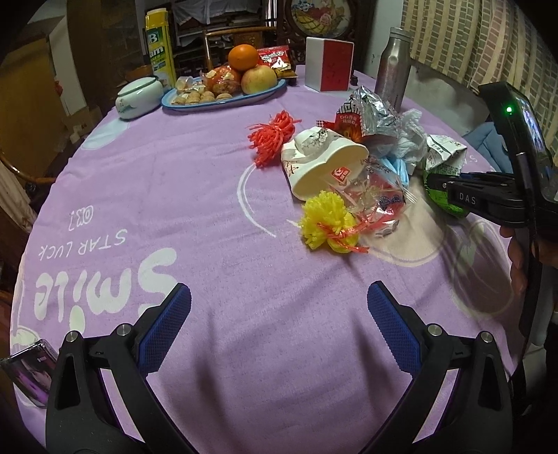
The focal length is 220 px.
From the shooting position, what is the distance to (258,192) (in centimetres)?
22.7

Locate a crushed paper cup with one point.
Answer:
(324, 164)

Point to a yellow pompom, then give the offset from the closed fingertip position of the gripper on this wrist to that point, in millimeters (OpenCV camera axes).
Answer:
(327, 221), offset (36, -37, 27)

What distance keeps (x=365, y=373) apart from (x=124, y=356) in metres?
0.147

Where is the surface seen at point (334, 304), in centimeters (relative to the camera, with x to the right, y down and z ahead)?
(4.2, 6.1, 15.4)

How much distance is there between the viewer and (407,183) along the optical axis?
199mm

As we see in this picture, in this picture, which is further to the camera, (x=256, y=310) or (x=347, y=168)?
(x=347, y=168)

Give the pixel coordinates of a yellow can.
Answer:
[160,49]

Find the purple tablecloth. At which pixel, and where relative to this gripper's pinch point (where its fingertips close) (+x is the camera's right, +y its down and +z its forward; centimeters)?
[209, 217], offset (-7.0, -4.2, 7.7)

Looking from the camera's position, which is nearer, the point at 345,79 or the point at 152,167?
the point at 152,167

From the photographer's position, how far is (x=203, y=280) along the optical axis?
0.543 ft

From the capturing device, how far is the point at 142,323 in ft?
0.226

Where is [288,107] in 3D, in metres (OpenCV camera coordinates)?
(0.017, -0.227, 0.376)

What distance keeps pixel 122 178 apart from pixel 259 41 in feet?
4.200

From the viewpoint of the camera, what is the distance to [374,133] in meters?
0.193

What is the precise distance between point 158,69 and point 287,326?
651 mm

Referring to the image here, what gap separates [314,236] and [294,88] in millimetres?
451

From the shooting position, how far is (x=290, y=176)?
211 millimetres

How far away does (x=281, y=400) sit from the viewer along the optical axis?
10.9cm

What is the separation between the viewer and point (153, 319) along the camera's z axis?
0.240 ft

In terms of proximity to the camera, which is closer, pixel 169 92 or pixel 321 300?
pixel 321 300

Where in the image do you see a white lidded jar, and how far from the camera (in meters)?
[140,96], 0.365 meters

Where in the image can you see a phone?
(31,370)
